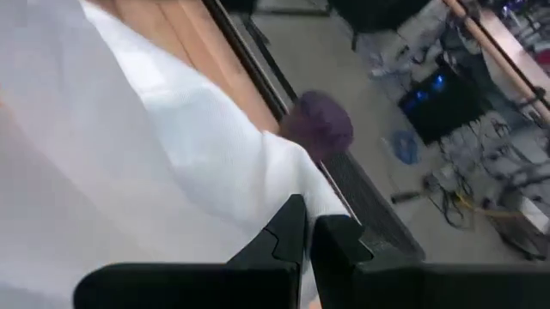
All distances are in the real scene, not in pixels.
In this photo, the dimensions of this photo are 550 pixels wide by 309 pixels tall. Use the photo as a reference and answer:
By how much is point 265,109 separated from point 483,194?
2.58m

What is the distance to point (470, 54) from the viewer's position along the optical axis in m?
2.08

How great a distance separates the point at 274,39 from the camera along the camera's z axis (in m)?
2.02

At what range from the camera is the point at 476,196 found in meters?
2.30

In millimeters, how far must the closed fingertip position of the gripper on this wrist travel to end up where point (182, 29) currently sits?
528

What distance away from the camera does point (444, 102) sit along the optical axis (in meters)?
2.17

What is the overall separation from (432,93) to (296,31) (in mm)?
1203

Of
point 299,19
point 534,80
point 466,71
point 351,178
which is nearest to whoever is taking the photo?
point 351,178

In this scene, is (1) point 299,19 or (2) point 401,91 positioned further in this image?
(2) point 401,91

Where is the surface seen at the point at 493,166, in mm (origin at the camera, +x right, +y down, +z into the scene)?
(2085, 105, 2647)

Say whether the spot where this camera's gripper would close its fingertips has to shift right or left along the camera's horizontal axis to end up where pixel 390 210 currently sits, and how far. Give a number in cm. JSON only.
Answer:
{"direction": "right", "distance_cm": 35.9}

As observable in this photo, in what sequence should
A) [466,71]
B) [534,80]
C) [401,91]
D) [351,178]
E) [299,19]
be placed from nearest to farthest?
[351,178] < [534,80] < [466,71] < [299,19] < [401,91]

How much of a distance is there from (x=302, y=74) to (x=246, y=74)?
1514 mm

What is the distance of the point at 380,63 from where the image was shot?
264.1cm

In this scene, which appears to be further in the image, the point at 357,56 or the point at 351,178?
the point at 357,56

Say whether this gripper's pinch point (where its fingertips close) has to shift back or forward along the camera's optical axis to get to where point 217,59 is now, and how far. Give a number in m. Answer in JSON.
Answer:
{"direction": "forward", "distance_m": 0.427}

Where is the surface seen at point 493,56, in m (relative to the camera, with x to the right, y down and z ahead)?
(1.379, -0.635, 1.750)

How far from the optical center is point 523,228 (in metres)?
2.25

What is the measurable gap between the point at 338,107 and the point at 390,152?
183.3 cm

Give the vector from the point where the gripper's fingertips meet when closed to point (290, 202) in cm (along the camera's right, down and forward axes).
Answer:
(-0.6, -0.3, -1.5)

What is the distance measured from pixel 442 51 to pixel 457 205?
1214mm

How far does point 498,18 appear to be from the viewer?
213.1 cm

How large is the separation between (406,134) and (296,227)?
8.040ft

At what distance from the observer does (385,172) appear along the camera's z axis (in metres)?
1.92

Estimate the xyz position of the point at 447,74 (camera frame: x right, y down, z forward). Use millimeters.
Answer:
(1301, -625, 2105)

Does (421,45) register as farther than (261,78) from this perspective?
Yes

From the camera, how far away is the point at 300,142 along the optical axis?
13.97 inches
